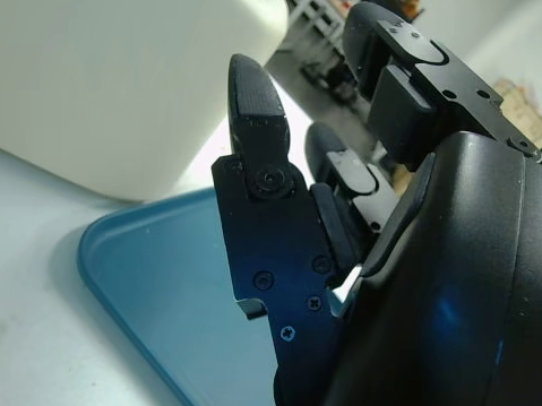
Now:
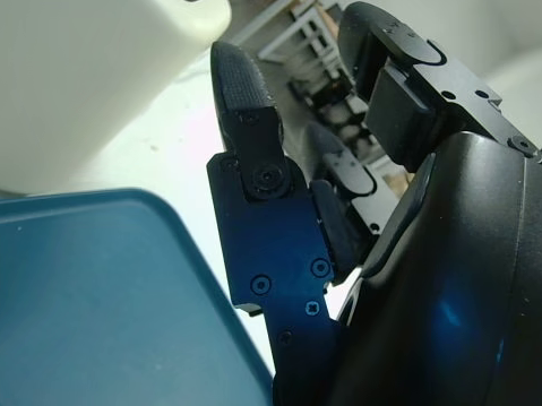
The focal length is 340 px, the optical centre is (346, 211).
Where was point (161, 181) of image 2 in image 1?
hidden
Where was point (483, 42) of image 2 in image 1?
out of view
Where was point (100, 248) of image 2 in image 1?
[208, 240]
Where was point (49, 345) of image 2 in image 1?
[194, 324]
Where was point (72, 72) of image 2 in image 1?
[180, 84]
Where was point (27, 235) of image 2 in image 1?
[154, 236]
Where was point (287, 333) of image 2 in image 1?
on the gripper
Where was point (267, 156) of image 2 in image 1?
on the gripper
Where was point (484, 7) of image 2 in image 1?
out of view
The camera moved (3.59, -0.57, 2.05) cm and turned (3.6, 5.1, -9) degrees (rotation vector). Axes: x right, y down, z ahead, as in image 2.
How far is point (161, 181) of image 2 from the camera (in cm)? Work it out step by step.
In image 1: hidden, so can't triangulate
Depth ≈ 32.0 cm
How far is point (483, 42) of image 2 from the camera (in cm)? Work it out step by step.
In image 1: out of view, so can't triangulate
Depth ≈ 376.6 cm
